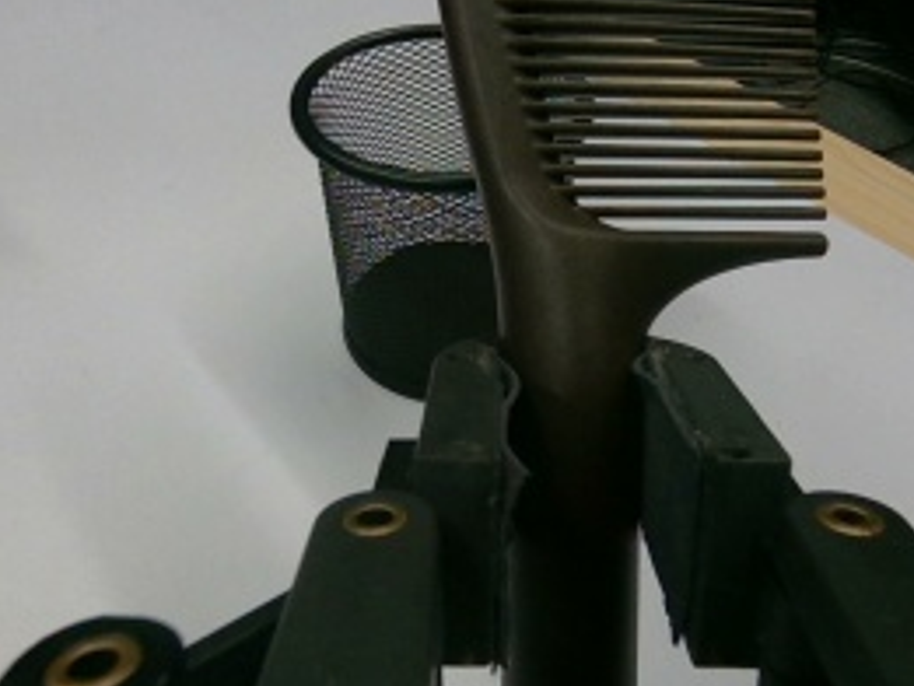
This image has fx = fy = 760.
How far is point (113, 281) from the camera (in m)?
0.31
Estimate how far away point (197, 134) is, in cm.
38.1
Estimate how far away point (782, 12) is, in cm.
10.1
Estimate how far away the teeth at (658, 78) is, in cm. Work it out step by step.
Actual size ≈ 4.0 cm
Edges: (516, 78), (814, 78)
Size in pixels = 814 - 516 = 298 px
Depth = focal length * actual size / size in pixels = 760 * 4.0 / 298 = 10.2 cm
